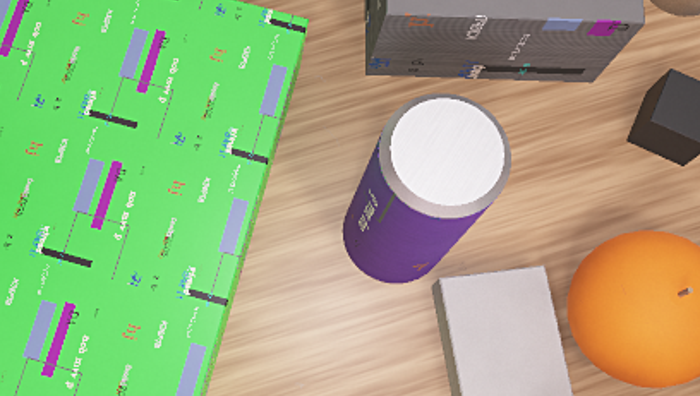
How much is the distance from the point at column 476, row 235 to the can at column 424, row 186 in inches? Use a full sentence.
The distance separating the point at column 476, row 235 and the can at column 424, row 186 is roughly 5.7 in.

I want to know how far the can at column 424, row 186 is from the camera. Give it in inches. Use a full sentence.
The camera sees the can at column 424, row 186 at a depth of 16.1 in.

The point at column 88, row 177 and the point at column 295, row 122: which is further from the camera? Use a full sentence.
Seen from the camera, of the point at column 88, row 177 and the point at column 295, row 122 the further one is the point at column 295, row 122.

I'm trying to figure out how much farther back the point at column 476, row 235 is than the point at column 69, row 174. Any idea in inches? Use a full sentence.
Compared with the point at column 69, row 174, the point at column 476, row 235 is farther from the lens by 3.1 in.

